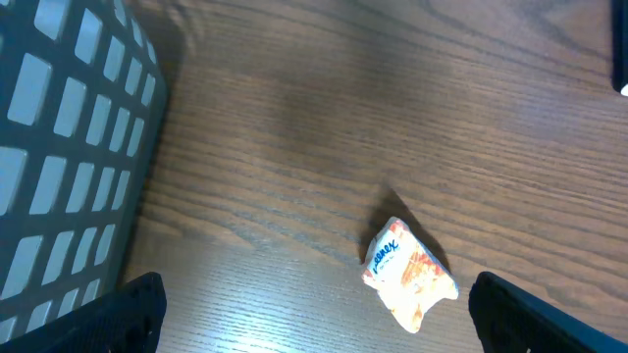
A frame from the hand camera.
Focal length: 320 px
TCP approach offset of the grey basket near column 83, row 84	8.2 cm
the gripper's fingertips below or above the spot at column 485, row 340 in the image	above
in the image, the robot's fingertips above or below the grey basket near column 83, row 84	below
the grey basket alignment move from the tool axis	left by 10.9 cm / up by 4.6 cm
